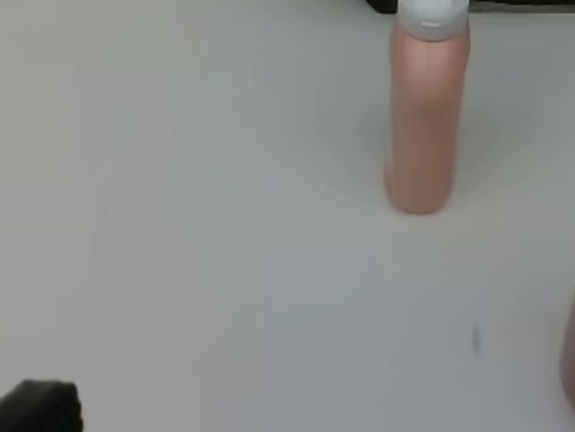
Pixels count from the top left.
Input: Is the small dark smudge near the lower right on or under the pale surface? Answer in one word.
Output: On
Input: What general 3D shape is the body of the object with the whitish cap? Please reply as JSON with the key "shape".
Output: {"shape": "cylinder"}
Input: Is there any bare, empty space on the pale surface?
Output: Yes, plenty of it.
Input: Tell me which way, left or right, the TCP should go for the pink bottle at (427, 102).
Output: right
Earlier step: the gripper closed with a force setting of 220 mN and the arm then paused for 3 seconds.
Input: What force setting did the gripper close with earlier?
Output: The gripper closed with a force setting of 220 mN.
